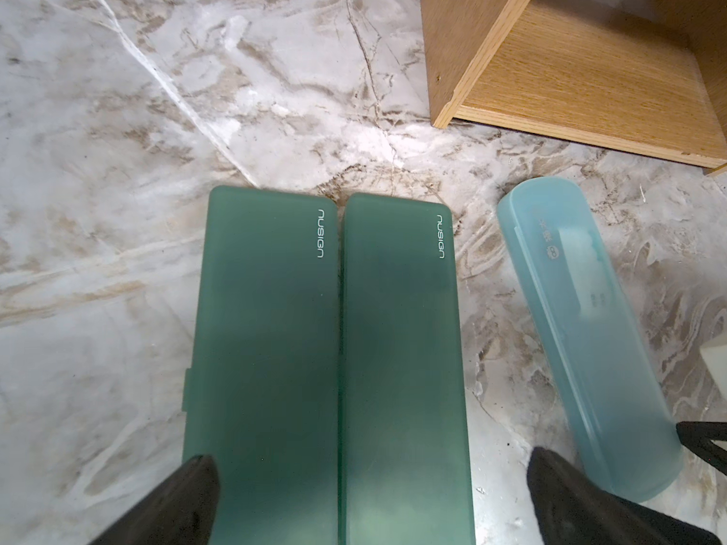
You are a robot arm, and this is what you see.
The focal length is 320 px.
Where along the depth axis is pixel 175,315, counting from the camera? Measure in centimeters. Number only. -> 18
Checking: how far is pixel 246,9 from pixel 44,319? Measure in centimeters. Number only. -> 22
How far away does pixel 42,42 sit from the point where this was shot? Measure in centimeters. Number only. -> 20
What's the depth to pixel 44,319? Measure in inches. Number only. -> 6
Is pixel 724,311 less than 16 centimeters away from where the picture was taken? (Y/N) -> N
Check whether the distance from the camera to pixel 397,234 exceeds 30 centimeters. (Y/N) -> N
